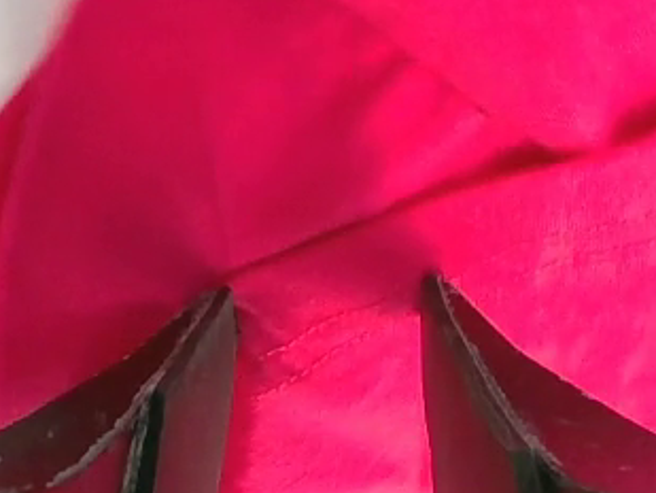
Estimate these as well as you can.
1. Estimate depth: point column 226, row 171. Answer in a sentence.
Looking through the camera, point column 226, row 171 is about 13.4cm away.
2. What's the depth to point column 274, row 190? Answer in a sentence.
The scene depth at point column 274, row 190 is 13.6cm.
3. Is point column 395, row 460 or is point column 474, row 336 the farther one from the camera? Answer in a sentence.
Ranking point column 395, row 460 and point column 474, row 336 by depth, the farther comes out as point column 395, row 460.
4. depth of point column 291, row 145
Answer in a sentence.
The distance from the camera to point column 291, row 145 is 13.4cm.
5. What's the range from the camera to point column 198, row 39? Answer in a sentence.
The distance from the camera to point column 198, row 39 is 12.7cm.
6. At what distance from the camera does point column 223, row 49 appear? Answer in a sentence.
From the viewpoint of this photo, point column 223, row 49 is 12.8cm away.
